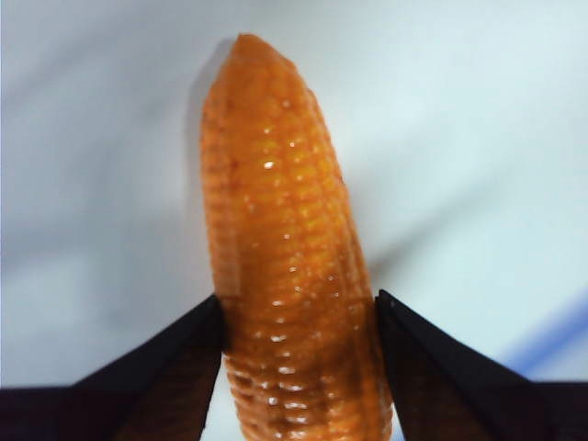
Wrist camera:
Judging by depth only, is the spot at pixel column 34, row 277 nearer to the viewer than the bumpy orange corn cob at column 281, row 248? Reply YES or NO.
Answer:
NO
What is the Euclidean distance between the spot at pixel column 372, row 239 and the bumpy orange corn cob at column 281, row 248? Tell me briefly.
Answer:
Roughly 6.5 cm in a straight line.
Find the distance between the spot at pixel column 177, row 155 and the camera. Tell me briefly.
Answer:
Roughly 14.5 cm.
Depth to the spot at pixel column 288, row 80, please. Tell me briefly.
Answer:
11.1 cm or so.
Check which of the spot at pixel column 238, row 153 and the spot at pixel column 153, row 83 is farther from the camera. Answer in a sentence.
Answer:
The spot at pixel column 153, row 83 is more distant.
